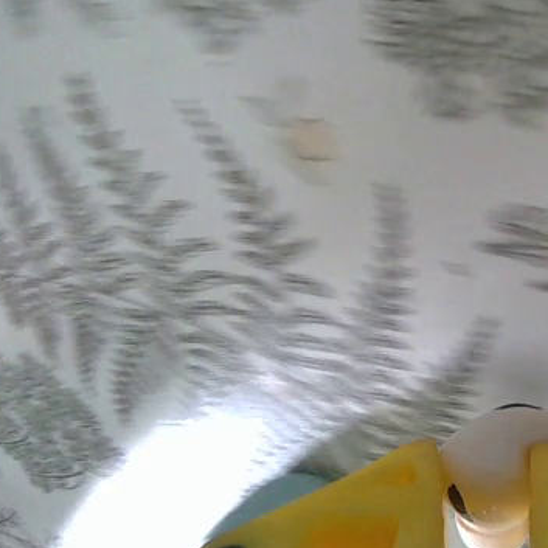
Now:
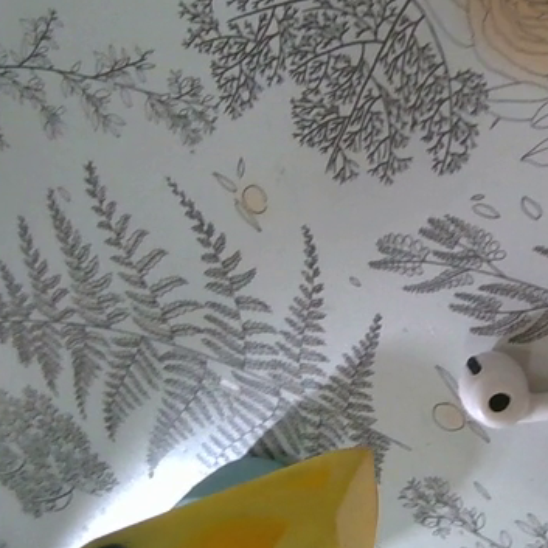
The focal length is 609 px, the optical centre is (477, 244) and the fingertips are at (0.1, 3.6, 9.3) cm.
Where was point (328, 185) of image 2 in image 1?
[429, 126]
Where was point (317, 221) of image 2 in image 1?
[407, 177]
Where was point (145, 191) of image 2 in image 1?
[157, 118]
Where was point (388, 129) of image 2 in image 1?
[540, 42]
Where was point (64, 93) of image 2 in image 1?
out of view
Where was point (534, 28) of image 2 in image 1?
out of view
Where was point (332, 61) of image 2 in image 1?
out of view
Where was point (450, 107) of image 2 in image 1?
out of view
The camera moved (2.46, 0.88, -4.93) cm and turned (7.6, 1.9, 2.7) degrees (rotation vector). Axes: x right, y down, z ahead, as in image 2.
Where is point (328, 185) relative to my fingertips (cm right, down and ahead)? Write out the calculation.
Match in image 1: (429, 126)
Lens distortion: small
Without the rotation = (429, 126) rotated by (-7.6, -1.9, -2.7) degrees = (406, 211)
Parallax in x = 406 - 328 = 78 px
Pixels from centre = 406 - 477 = -71 px
Depth = (focal length * move right - pixels from centre * move ahead) / parallax = (609 * 2.46 - (-71) * (-4.93)) / 78 = (1498.14 - 350.03) / 78 = 1148.11 / 78 = 14.7 cm
Right of the camera = (x - centre x) * depth / focal length = (328 - 477) * 14.7 / 609 = -3.6 cm
Down from the camera = (y - centre y) * depth / focal length = (185 - 244) * 14.7 / 609 = -1.4 cm
Offset = (right, down, depth) - fingertips = (-3.6, -1.4, 14.7) - (0.1, 3.6, 9.3) = (-3.7, -5.0, 5.4) cm
Is that point where the fingertips would close? no
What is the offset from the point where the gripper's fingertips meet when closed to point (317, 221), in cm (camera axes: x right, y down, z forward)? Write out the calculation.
Match in image 1: (407, 177)
Lens distortion: small
Without the rotation = (407, 177) rotated by (-7.6, -1.9, -2.7) degrees = (386, 262)
Parallax in x = 386 - 317 = 69 px
Pixels from centre = 386 - 477 = -91 px
Depth = (focal length * move right - pixels from centre * move ahead) / parallax = (609 * 2.46 - (-91) * (-4.93)) / 69 = (1498.14 - 448.63) / 69 = 1049.51 / 69 = 15.2 cm
Right of the camera = (x - centre x) * depth / focal length = (317 - 477) * 15.2 / 609 = -4.0 cm
Down from the camera = (y - centre y) * depth / focal length = (221 - 244) * 15.2 / 609 = -0.6 cm
Offset = (right, down, depth) - fingertips = (-4.0, -0.6, 15.2) - (0.1, 3.6, 9.3) = (-4.1, -4.2, 5.9) cm
Is that point where the fingertips would close? no
